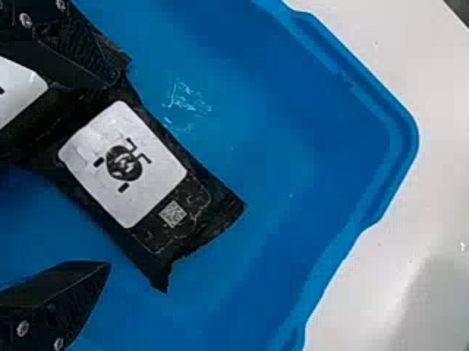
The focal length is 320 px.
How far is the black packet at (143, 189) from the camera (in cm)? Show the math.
True size ≈ 13.8 cm
Edges: (56, 104), (202, 246)
Apparent size = √((202 - 56)² + (246 - 104)²) = 204 px
Depth = focal length × true size / apparent size = 320 × 13.8 / 204 = 21.6 cm
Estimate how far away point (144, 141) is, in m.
0.218
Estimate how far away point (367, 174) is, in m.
0.220
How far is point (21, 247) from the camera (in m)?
0.214
